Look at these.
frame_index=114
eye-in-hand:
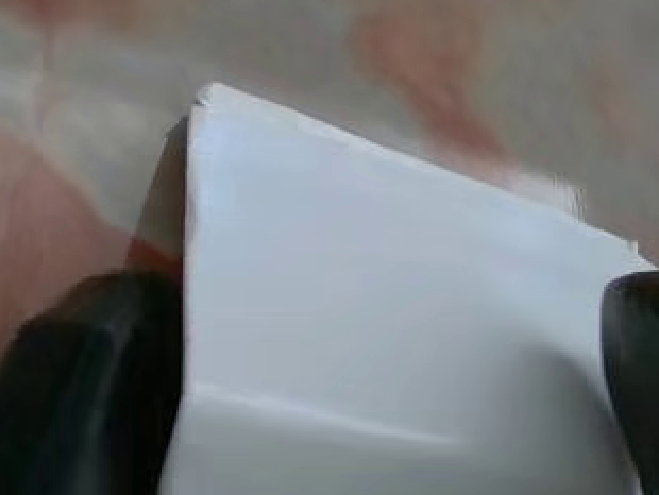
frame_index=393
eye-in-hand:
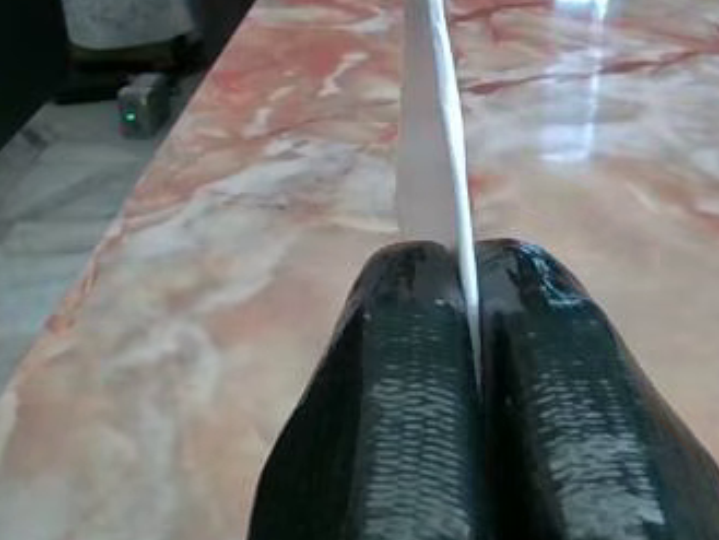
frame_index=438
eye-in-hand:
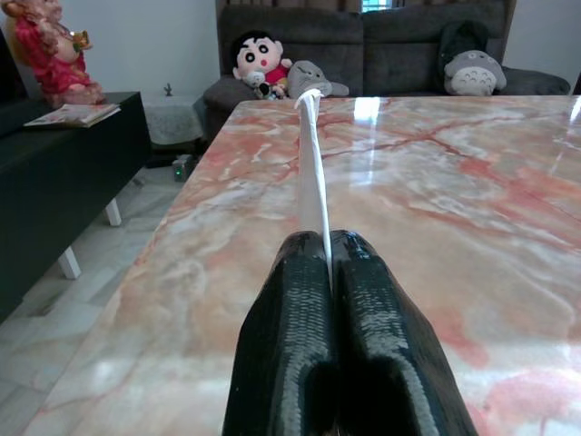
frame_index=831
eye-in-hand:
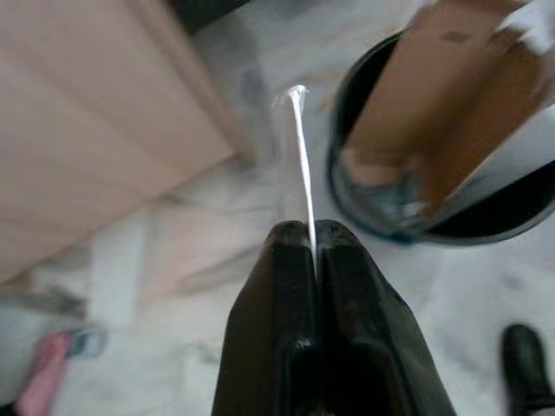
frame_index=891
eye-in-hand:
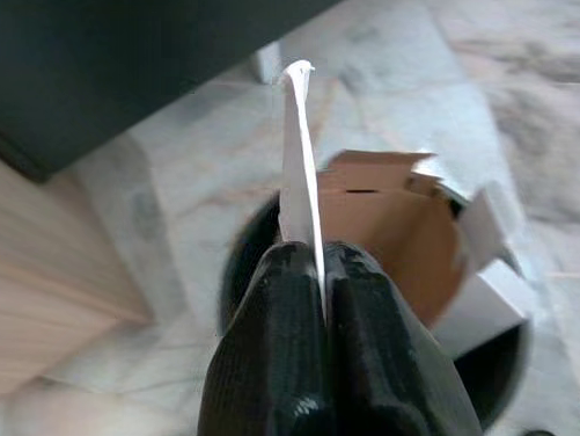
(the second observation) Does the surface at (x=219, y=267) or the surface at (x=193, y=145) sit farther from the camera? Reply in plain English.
For the surface at (x=219, y=267) versus the surface at (x=193, y=145), the deeper object is the surface at (x=193, y=145).
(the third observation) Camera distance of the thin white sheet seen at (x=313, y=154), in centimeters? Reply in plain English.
Along the camera's viewing axis, the thin white sheet seen at (x=313, y=154) is 10.4 cm out.
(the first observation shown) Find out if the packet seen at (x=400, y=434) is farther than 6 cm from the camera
Yes.
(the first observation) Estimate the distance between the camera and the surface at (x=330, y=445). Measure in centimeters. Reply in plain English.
The surface at (x=330, y=445) lies at roughly 8.3 cm from the camera.
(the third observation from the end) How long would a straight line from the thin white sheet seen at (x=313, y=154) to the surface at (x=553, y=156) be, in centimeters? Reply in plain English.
The distance of the thin white sheet seen at (x=313, y=154) from the surface at (x=553, y=156) is about 52.2 cm.
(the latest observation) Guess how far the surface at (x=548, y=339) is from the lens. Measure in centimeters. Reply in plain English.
The surface at (x=548, y=339) has a depth from the camera of 69.5 cm.
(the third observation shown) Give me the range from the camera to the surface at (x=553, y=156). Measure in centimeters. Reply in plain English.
The scene depth at the surface at (x=553, y=156) is 49.1 cm.
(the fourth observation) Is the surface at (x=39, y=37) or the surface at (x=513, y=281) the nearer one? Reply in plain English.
In the comparison between the surface at (x=39, y=37) and the surface at (x=513, y=281), the closer to the camera is the surface at (x=39, y=37).
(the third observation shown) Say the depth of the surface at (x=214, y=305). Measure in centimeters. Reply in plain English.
The camera is separated from the surface at (x=214, y=305) by 26.2 cm.
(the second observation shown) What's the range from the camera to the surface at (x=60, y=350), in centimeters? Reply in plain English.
The camera is separated from the surface at (x=60, y=350) by 31.1 cm.
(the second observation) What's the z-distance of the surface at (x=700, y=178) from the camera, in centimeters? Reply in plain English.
The distance between the lens and the surface at (x=700, y=178) is 40.2 cm.
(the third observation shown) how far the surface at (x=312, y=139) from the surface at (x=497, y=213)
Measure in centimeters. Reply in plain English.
From the surface at (x=312, y=139) to the surface at (x=497, y=213) it is 32.8 cm.
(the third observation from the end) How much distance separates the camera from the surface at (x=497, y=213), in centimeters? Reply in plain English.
The camera is separated from the surface at (x=497, y=213) by 36.3 cm.
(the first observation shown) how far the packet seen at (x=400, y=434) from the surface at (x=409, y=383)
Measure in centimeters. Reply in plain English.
The distance from the packet seen at (x=400, y=434) to the surface at (x=409, y=383) is 0.8 cm.
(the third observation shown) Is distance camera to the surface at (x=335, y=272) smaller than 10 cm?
Yes.
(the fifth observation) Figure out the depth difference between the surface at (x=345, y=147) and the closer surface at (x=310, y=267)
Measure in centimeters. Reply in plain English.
Taking the surface at (x=310, y=267) as the reference, the surface at (x=345, y=147) is farther away by 74.1 cm.
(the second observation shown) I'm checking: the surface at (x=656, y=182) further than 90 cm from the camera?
No.
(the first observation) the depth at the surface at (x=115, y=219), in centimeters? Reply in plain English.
Relative to the camera, the surface at (x=115, y=219) sits at a depth of 11.2 cm.
